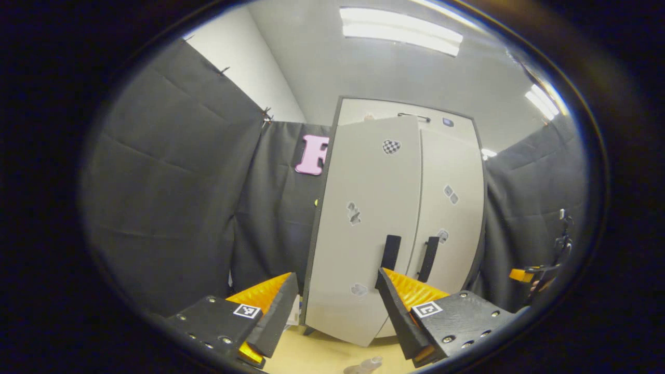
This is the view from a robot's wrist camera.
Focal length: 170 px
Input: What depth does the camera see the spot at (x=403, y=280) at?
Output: 0.110 meters.
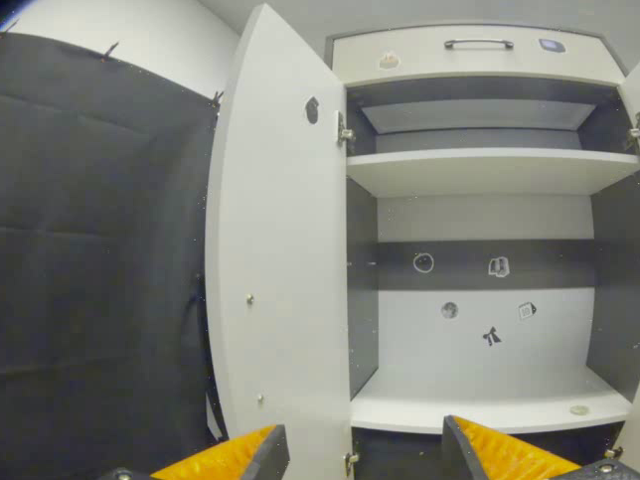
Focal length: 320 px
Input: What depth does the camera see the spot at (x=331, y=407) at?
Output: 0.373 meters.
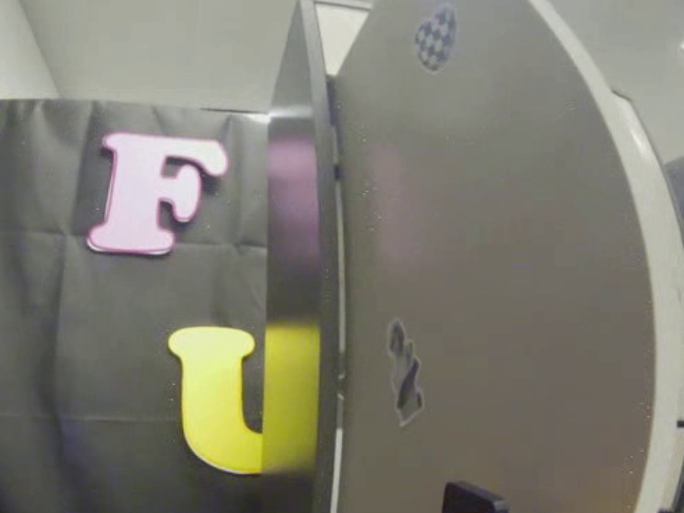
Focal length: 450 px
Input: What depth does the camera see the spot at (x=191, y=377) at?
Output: 0.724 meters.
